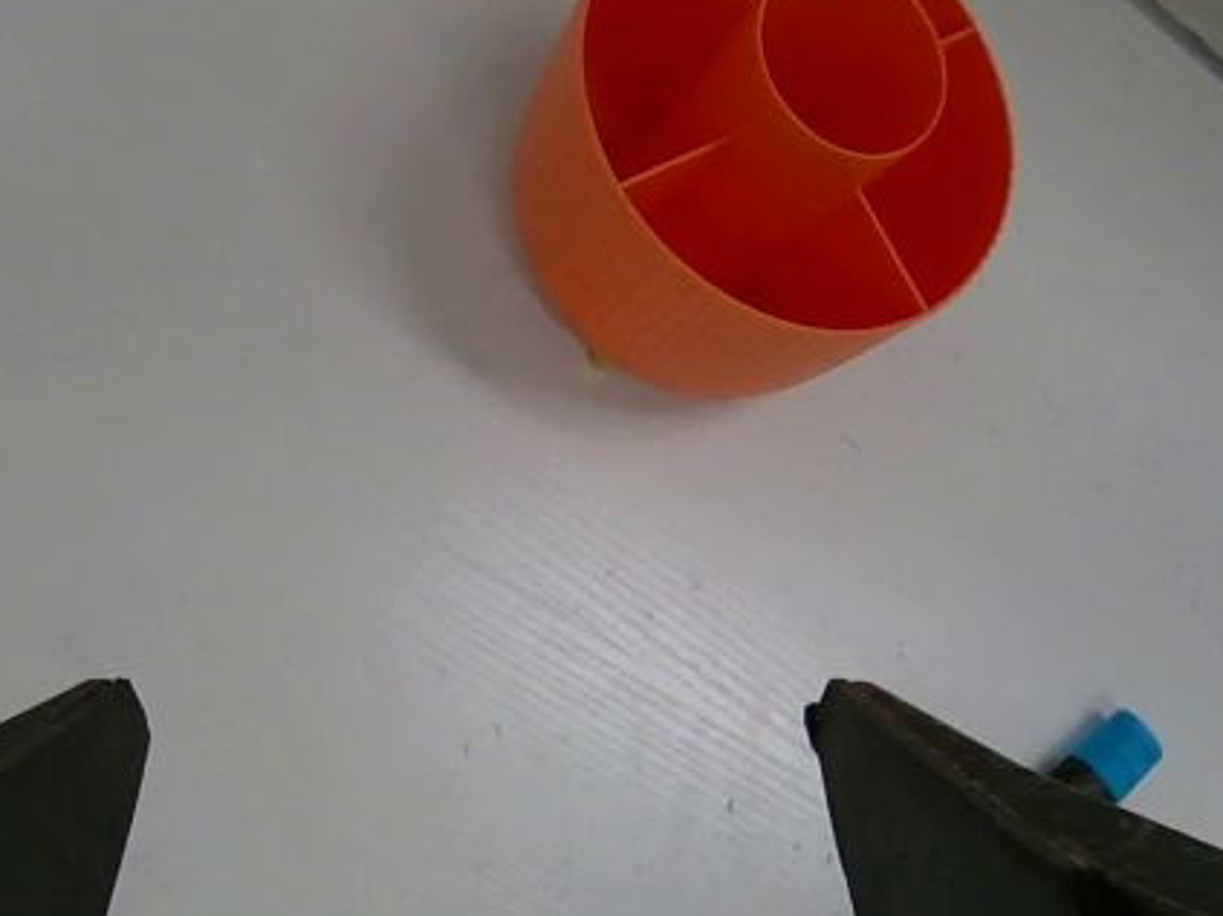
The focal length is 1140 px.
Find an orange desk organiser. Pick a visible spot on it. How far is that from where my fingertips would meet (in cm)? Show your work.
Where the fingertips would meet: at (478, 703), depth ≈ 14.9 cm
Orange desk organiser: at (761, 157), depth ≈ 31.8 cm
Forward = object depth - fingertip depth = 31.8 - 14.9 = 16.9 cm
Right of the fingertips ≈ 7.3 cm
Down from the fingertips ≈ -13.5 cm
Straight-line distance = √(forward² + right² + down²) = √(16.9² + 7.3² + (-13.5)²) = 22.8 cm
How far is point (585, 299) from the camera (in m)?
0.35
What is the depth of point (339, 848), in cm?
35.9
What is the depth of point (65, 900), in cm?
12.5
